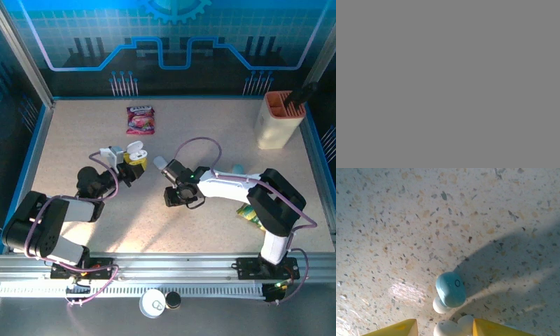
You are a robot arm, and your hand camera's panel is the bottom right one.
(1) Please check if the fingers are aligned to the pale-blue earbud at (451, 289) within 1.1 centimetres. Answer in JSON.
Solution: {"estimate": false}
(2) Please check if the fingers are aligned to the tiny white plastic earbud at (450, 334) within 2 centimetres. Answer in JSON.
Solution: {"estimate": true}
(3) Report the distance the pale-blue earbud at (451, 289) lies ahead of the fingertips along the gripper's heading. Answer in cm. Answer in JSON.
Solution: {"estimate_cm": 0.6}
